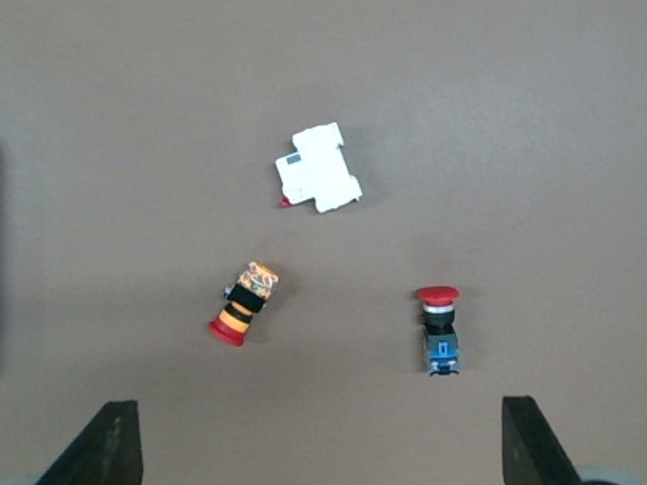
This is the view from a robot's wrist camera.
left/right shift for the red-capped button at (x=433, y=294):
right: 8.2cm
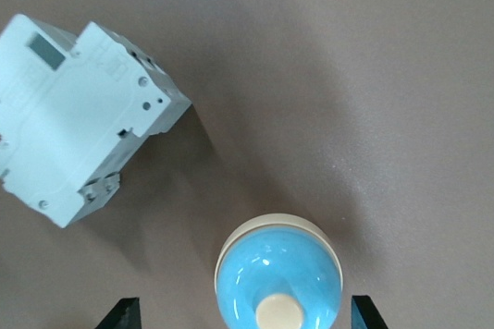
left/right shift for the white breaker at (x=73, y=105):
left: 6.7cm
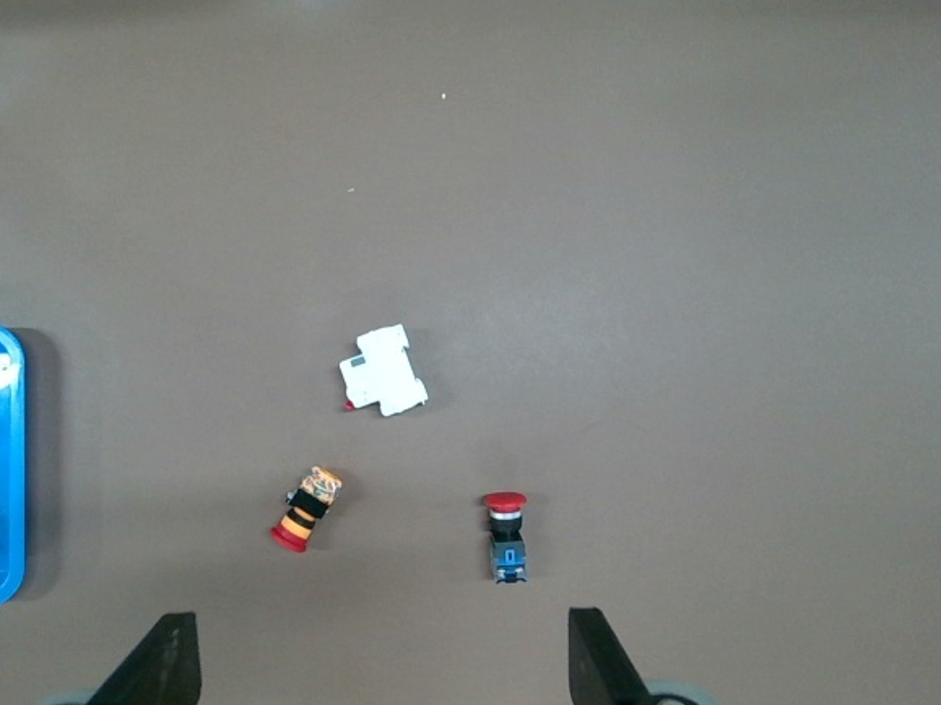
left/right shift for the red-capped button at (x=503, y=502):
right: 8.6cm
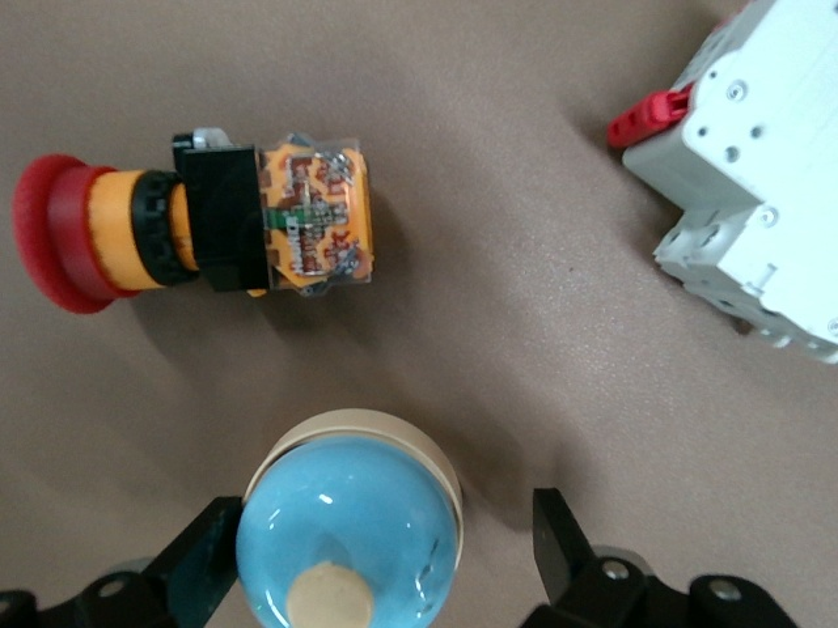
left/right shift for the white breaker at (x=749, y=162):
right: 7.8cm
